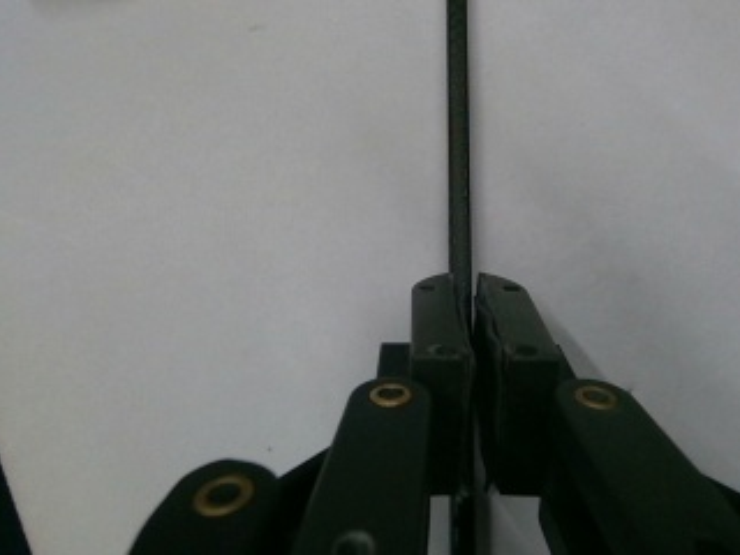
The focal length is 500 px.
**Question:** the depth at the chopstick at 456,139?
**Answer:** ~0.127 m

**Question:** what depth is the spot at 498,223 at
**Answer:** ~0.118 m

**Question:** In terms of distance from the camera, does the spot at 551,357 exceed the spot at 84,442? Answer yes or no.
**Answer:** No

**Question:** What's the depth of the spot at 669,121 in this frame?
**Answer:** ~0.121 m

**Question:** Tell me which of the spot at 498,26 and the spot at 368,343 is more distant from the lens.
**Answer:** The spot at 498,26

